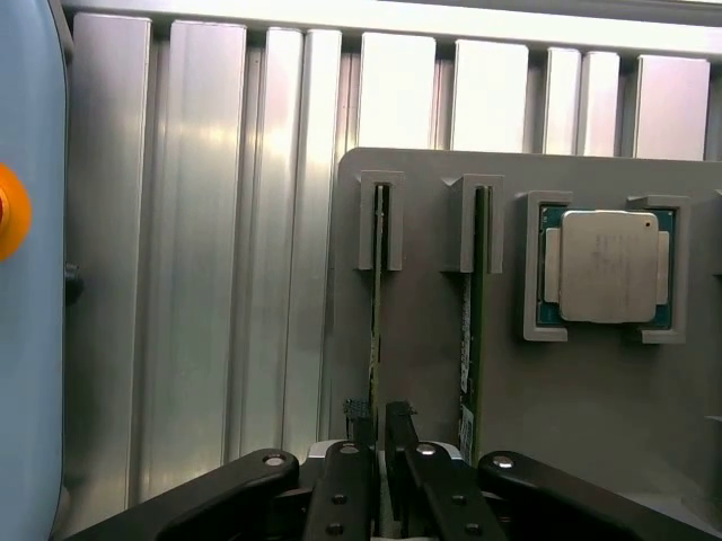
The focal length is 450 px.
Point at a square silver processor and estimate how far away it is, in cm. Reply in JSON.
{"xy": [610, 247], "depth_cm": 16.8}
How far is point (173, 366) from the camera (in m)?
0.188
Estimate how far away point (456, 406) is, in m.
0.181
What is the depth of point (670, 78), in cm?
19.0
